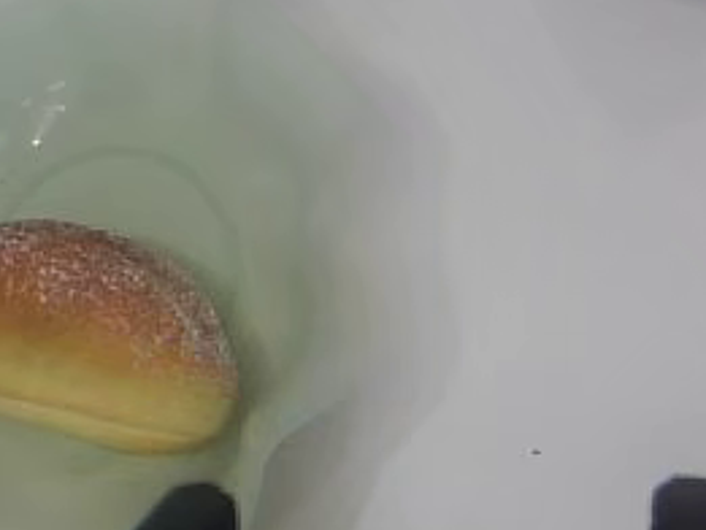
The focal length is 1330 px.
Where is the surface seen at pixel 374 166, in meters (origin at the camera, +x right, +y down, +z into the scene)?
(0.007, -0.032, 0.432)

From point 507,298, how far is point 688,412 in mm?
64

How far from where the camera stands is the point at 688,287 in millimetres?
396

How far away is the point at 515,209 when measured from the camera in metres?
0.416

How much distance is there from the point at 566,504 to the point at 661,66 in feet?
0.453

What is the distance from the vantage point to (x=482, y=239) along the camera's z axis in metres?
0.417

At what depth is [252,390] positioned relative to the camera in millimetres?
416

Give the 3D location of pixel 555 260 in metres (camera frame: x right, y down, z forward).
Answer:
(0.063, -0.001, 0.409)

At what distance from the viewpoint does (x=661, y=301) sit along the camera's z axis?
0.398 m

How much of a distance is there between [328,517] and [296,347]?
0.054 m

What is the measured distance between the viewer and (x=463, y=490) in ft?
1.327

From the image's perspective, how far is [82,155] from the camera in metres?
0.458

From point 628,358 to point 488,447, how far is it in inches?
1.99

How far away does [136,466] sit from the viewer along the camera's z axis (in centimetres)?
42.2

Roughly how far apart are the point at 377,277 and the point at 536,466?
7.8cm

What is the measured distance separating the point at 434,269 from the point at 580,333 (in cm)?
5.1

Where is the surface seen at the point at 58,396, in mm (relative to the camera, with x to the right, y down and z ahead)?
(-84, 37, 386)

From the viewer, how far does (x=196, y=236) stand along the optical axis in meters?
0.442
